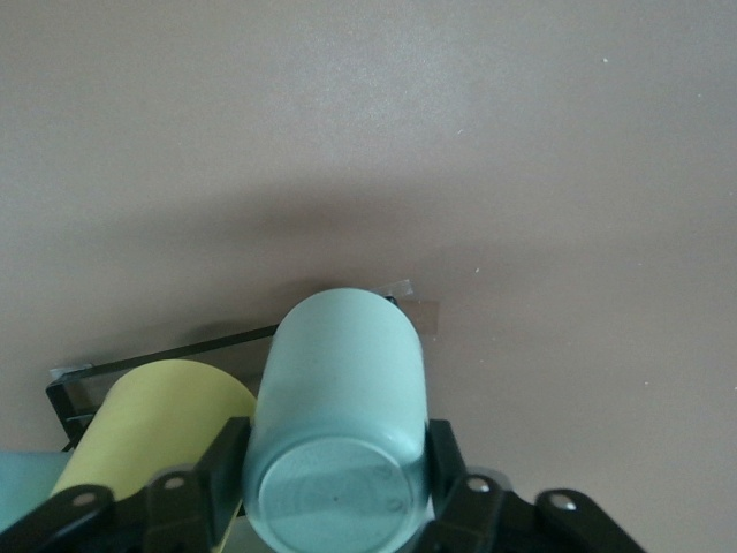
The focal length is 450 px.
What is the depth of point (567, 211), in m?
0.269
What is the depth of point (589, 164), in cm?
26.2
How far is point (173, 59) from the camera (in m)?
0.234
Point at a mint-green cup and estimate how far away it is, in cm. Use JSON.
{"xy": [340, 416], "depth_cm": 12.5}
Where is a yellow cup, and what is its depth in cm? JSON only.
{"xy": [160, 427], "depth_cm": 17.4}
